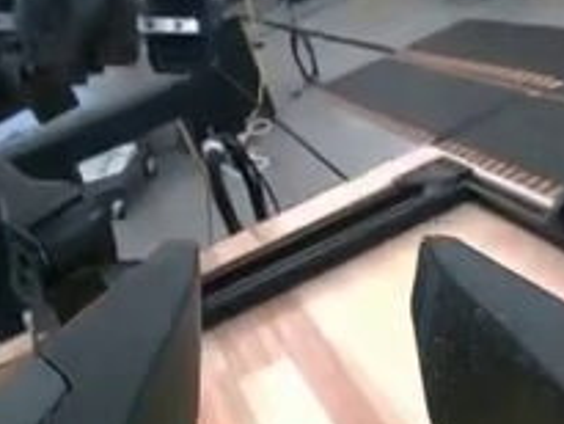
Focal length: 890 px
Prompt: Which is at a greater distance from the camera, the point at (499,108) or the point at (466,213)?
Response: the point at (499,108)

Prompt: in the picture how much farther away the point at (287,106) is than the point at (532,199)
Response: 425.0 centimeters

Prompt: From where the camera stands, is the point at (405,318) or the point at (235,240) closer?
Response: the point at (405,318)

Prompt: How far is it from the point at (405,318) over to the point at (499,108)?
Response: 334.9 centimeters

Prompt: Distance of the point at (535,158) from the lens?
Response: 333.6 centimeters

